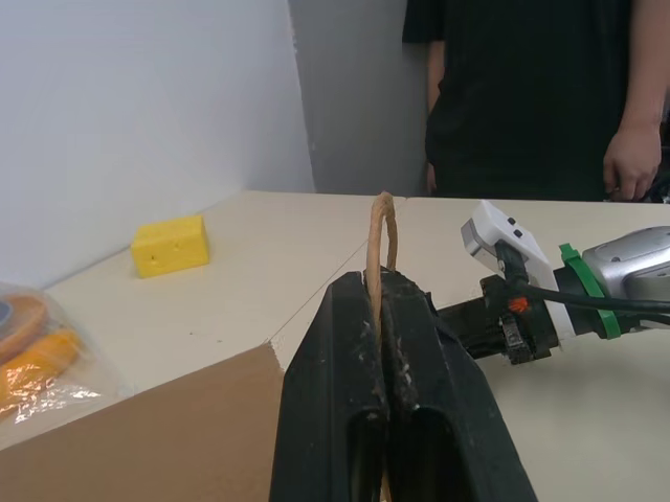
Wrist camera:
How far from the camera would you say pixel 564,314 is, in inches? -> It's 9.9in away.
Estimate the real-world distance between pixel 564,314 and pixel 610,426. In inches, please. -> Close to 3.5in.
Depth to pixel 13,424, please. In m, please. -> About 0.341m.
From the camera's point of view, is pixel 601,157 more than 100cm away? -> Nope
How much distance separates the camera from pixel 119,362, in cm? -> Looks like 40.9cm.
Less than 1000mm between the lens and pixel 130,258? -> Yep
